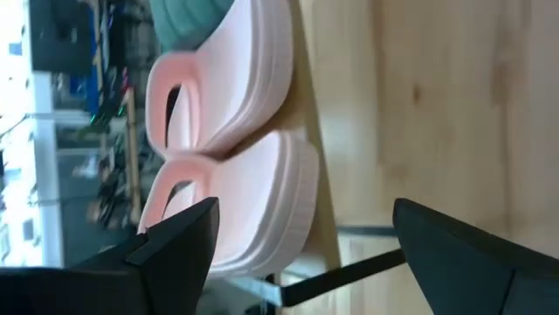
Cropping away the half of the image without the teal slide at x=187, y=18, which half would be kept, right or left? left
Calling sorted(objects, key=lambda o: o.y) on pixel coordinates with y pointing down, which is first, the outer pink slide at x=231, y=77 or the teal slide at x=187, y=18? the teal slide
